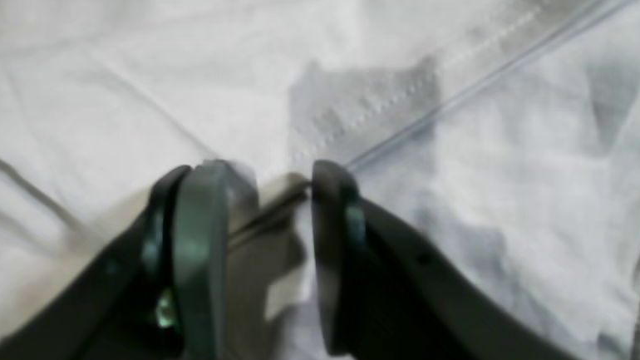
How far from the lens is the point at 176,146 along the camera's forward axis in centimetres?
11.5

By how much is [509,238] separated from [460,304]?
0.199 ft

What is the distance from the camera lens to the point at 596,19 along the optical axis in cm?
13.3

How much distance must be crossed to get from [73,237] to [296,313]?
0.06 metres

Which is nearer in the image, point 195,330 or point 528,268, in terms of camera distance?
point 195,330

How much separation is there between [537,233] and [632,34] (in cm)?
6.0

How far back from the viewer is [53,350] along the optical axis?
0.06m

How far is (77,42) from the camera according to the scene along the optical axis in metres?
0.12

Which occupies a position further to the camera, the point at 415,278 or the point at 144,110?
the point at 144,110

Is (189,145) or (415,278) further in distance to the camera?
(189,145)

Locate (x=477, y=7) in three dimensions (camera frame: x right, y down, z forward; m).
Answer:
(0.041, -0.046, 0.131)

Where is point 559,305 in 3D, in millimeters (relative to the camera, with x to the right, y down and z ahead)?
(61, 33, 124)

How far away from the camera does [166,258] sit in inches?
3.28

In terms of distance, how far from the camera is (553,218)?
5.03 inches

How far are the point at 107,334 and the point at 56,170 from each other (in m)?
0.06

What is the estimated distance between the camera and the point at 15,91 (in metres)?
0.11

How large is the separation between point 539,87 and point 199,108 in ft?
0.30

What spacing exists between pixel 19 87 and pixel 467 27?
0.387 feet

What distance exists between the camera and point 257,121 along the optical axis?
0.12 metres

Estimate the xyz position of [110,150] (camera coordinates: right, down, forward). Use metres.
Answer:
(-0.053, -0.007, 0.111)

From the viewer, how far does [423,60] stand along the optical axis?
4.98 inches
